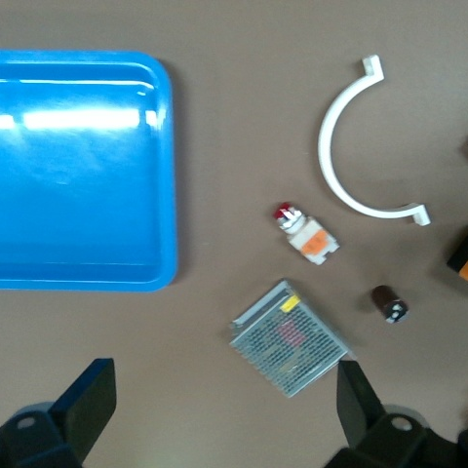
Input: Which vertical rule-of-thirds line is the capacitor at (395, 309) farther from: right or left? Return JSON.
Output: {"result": "left"}
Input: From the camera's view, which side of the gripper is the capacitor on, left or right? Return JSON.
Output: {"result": "right"}
